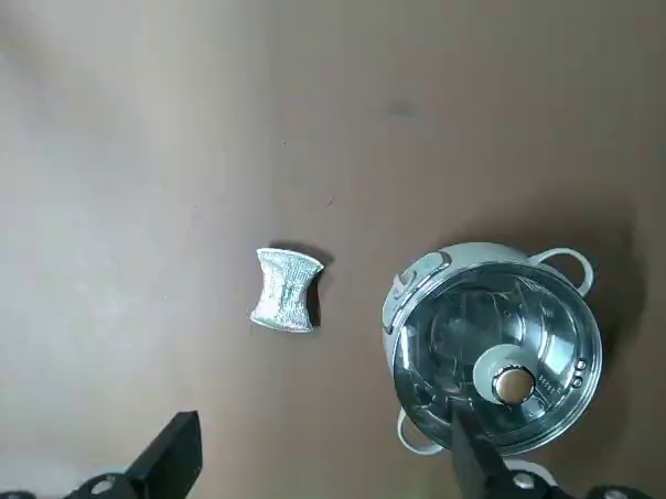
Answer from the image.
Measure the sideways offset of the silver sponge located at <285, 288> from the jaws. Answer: 4 inches left
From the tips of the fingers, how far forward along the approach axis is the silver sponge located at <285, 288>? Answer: approximately 17 inches
